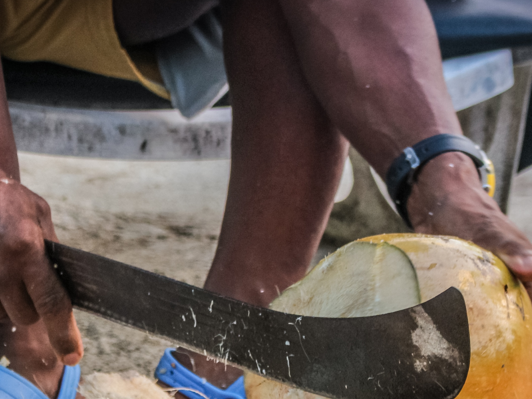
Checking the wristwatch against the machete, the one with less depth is the machete.
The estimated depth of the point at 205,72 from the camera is 141.4 centimetres.
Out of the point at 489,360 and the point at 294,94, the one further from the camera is the point at 294,94.
